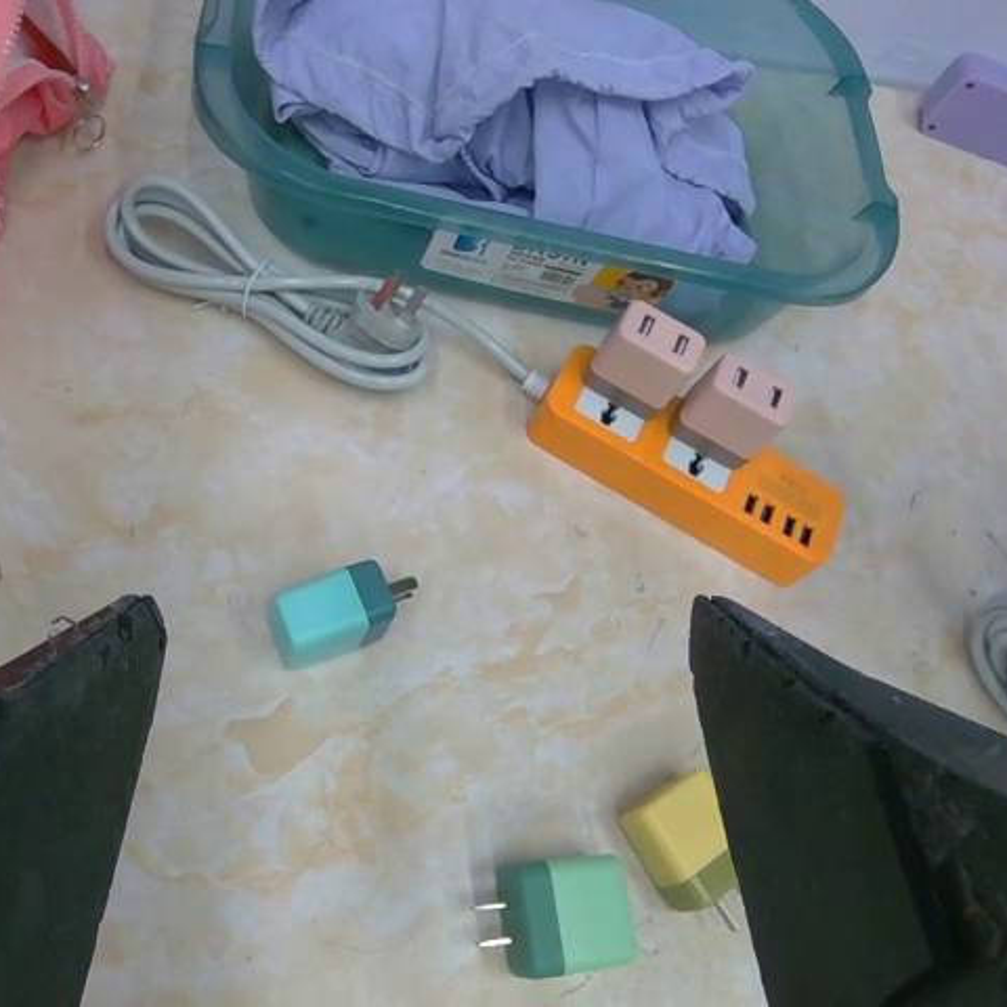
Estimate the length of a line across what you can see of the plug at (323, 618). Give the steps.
Real size ~ 6.4 cm
Endpoints: (273, 637), (416, 583)
Size in pixels = sqrt((416 - 273)**2 + (637 - 583)**2) = 153 px
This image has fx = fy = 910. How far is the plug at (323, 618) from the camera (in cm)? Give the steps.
Depth = focal length * real size / size in pixels = 910 * 6.4 / 153 = 38.1 cm
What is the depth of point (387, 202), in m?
0.403
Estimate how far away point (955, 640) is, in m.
0.471
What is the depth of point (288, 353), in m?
0.452
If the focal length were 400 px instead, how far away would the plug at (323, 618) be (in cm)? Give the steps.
Depth = focal length * real size / size in pixels = 400 * 6.4 / 153 = 16.7 cm
